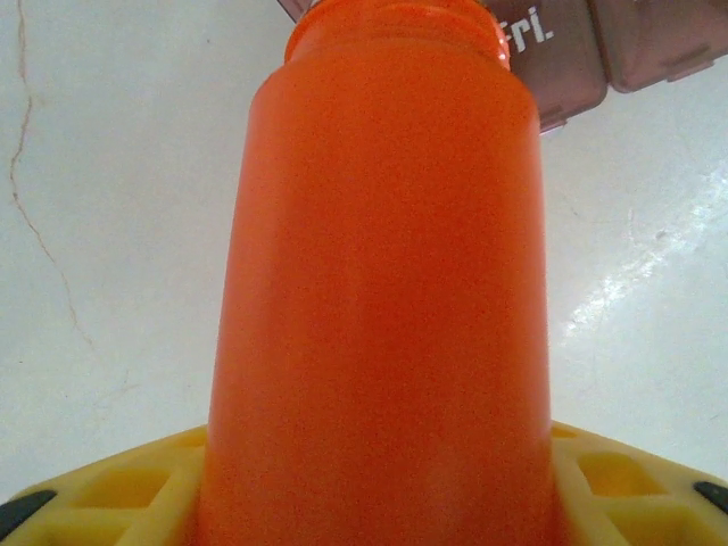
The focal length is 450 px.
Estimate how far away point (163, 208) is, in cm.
15.3
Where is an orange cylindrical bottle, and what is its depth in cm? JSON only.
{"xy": [380, 412], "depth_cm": 5.4}
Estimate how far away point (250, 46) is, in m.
0.125
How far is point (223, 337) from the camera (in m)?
0.067
